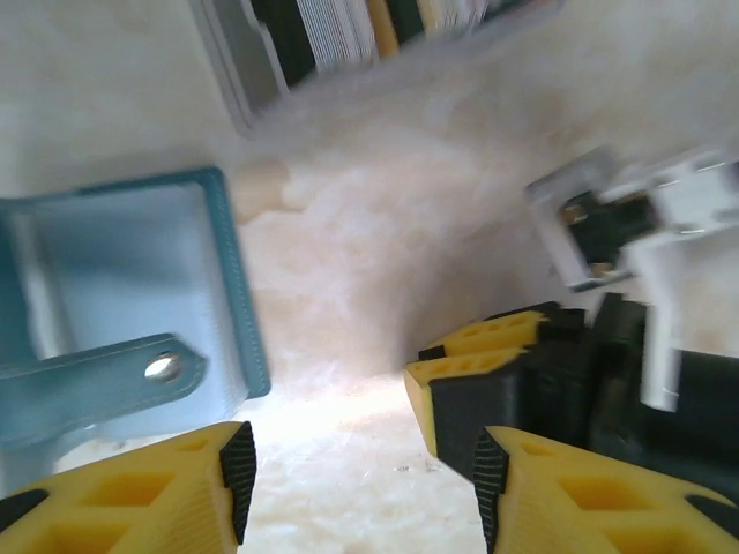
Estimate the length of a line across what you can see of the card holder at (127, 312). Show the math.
Actual span ≈ 10.6 cm
Opposite edges: (98, 187), (137, 435)
Apparent span = √((137 − 98)² + (435 − 187)²) = 251 px
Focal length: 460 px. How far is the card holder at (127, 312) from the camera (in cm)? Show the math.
Depth = focal length × actual span / apparent span = 460 × 10.6 / 251 = 19.4 cm
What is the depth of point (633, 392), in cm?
13.7
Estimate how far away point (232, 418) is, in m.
0.213
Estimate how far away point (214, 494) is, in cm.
7.2
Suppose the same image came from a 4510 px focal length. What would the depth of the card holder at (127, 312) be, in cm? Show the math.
Depth = focal length × actual span / apparent span = 4510 × 10.6 / 251 = 190.5 cm
